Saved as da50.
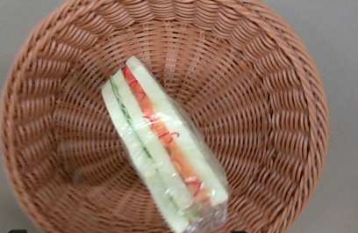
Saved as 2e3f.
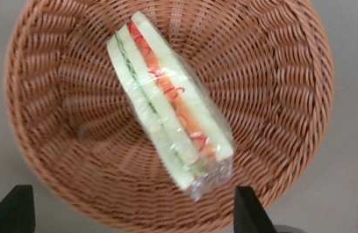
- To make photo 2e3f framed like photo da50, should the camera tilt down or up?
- Up
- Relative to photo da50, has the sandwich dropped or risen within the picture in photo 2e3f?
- Risen
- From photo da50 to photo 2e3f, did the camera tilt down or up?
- Down
